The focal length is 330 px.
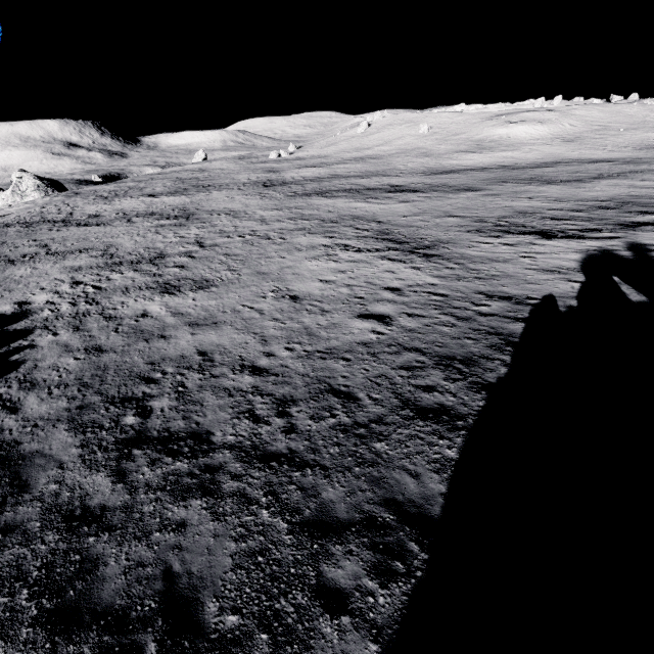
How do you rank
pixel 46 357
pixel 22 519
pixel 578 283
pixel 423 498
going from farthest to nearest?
1. pixel 578 283
2. pixel 46 357
3. pixel 22 519
4. pixel 423 498

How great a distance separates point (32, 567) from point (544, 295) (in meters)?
18.0

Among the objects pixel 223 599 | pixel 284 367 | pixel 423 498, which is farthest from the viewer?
pixel 284 367

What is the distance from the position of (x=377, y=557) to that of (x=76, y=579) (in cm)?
524

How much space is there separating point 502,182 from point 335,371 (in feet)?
138

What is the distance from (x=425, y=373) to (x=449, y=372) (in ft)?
2.29

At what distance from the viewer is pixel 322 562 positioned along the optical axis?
5402 millimetres

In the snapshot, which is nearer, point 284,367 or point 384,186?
point 284,367

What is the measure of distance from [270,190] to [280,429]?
1896 inches

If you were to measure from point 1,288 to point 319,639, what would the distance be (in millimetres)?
26947

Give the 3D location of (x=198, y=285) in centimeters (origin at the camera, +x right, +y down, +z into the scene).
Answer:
(-741, -239, 1889)

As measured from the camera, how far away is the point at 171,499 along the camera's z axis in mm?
7043

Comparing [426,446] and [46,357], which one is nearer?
[426,446]

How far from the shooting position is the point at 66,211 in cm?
4681

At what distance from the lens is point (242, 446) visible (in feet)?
27.1

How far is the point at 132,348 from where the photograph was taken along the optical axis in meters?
13.4

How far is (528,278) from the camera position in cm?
1600

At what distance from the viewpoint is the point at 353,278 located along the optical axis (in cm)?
1809

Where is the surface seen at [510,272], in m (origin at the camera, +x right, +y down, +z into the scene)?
(9.47, -2.82, 16.89)

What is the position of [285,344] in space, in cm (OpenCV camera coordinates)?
(-160, 69, 1266)

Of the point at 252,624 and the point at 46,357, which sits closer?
the point at 252,624

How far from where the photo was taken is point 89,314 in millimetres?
16641

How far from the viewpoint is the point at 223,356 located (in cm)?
1234
